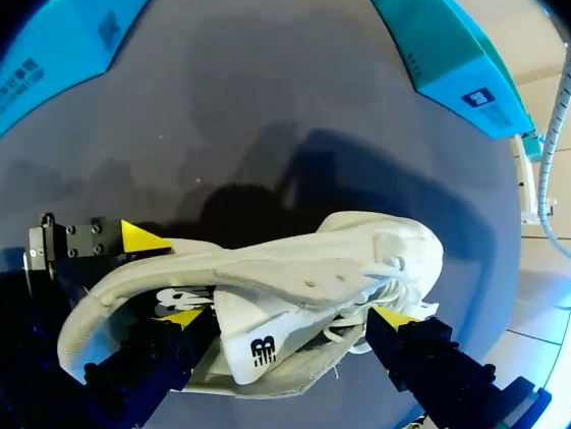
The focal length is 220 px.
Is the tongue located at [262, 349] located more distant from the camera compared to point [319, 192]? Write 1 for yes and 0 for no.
0
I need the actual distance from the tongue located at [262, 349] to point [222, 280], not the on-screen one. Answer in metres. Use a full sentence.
The segment joining the tongue located at [262, 349] and point [222, 280] has a length of 0.033 meters.
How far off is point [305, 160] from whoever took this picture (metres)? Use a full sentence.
The z-distance from the camera to point [305, 160] is 0.188 meters.
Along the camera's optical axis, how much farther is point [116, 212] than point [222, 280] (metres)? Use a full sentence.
From the viewpoint, point [116, 212] is farther than point [222, 280] by approximately 0.063 meters.
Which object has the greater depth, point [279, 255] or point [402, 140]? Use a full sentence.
Looking at point [279, 255] and point [402, 140], the one further back is point [402, 140].
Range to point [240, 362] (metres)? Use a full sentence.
From the viewpoint of this photo, point [240, 362] is 0.068 meters away.
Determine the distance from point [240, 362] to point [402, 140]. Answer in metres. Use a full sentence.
A string stretched from point [240, 362] to point [402, 140] would measure 0.269 meters.
